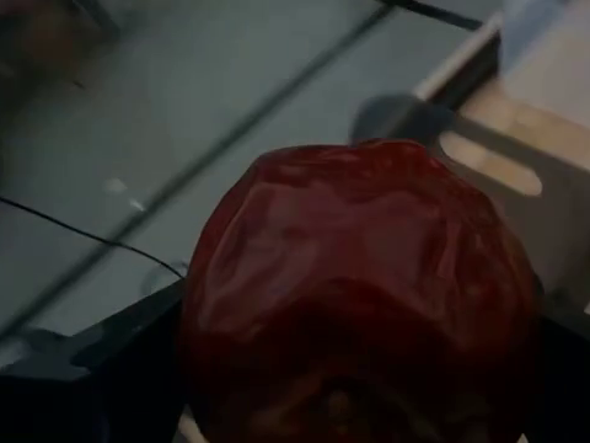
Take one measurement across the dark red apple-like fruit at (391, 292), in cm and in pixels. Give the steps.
Actual size ≈ 6.9 cm
Edge pixels: (187, 292), (535, 292)
Apparent size = 535 - 187 = 348 px
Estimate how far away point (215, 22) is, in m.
2.020
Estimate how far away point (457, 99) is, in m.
0.309
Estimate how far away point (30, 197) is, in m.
1.686
